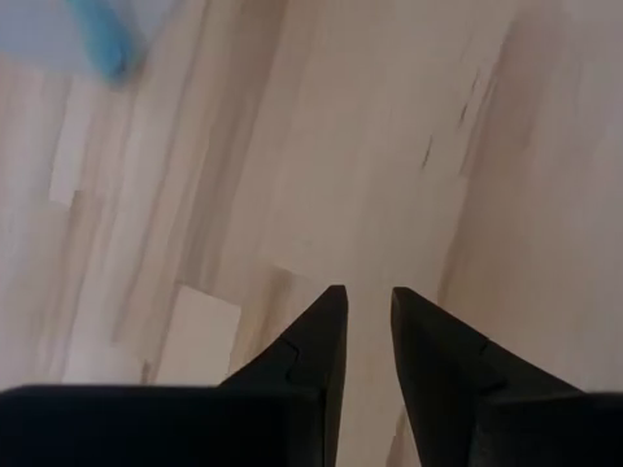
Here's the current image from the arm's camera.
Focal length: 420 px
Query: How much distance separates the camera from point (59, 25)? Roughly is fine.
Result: 0.28 m
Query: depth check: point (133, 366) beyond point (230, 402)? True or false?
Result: True
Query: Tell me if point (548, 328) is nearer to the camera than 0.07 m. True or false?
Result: False
